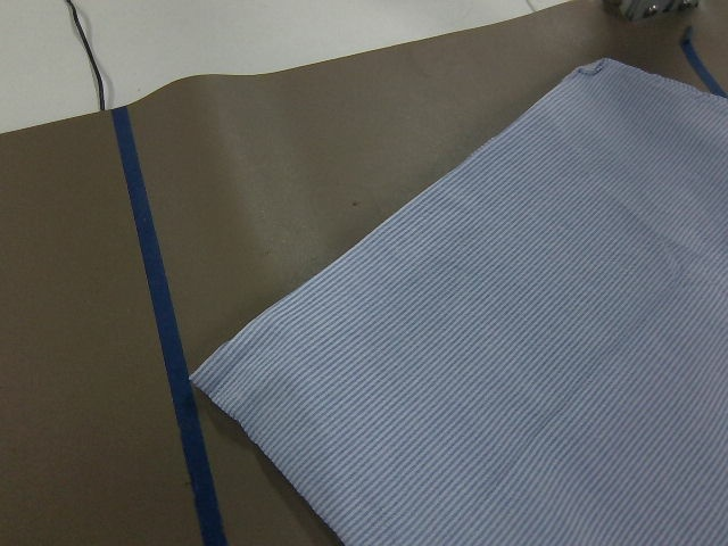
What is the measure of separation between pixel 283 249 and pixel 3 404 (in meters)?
0.158

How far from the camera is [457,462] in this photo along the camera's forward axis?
9.99 inches

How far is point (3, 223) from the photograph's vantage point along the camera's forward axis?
298mm

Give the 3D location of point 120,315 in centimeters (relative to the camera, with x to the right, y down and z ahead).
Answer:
(-12.9, 2.1, 27.9)

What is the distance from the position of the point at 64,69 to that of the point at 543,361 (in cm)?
48.5

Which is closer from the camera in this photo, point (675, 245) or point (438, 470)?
point (438, 470)

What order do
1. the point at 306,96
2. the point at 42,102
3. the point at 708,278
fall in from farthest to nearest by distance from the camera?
the point at 42,102 → the point at 306,96 → the point at 708,278

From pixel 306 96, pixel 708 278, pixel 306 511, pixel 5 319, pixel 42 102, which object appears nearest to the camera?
pixel 306 511

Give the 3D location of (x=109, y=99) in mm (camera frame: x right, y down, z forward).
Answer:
(-228, -158, 473)

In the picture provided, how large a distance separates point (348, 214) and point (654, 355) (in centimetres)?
18.6

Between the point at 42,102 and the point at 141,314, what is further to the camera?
the point at 42,102

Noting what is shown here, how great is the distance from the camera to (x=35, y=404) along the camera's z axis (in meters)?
0.258

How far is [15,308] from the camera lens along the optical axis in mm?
277

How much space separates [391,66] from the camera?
0.365 metres

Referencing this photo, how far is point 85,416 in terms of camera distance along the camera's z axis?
0.256 m

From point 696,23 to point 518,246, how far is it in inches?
10.17

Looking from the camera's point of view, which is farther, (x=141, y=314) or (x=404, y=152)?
(x=404, y=152)

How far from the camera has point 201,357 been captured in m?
0.272

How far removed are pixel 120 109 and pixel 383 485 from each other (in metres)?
0.277

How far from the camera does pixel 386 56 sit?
370 millimetres

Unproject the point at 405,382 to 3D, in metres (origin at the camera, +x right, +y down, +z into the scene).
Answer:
(0.021, 0.054, 0.269)

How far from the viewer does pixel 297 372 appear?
10.58 inches

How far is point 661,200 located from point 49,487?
371 millimetres
